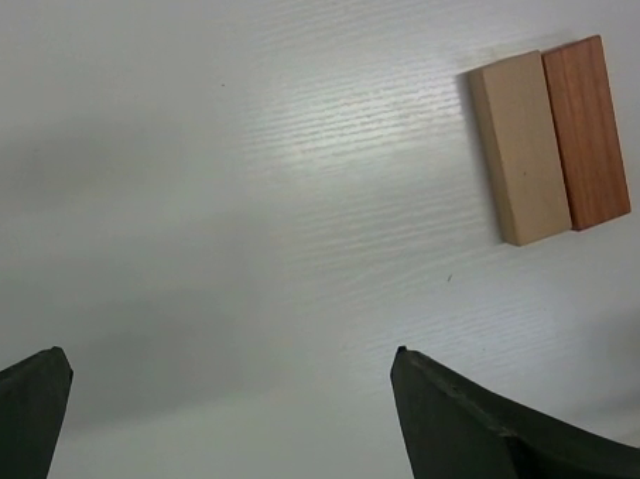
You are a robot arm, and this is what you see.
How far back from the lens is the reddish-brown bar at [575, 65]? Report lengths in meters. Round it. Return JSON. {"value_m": 0.26}
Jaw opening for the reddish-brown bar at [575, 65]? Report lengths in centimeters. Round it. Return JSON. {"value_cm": 3}
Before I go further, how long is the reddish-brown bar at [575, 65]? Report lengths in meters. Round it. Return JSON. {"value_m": 0.09}
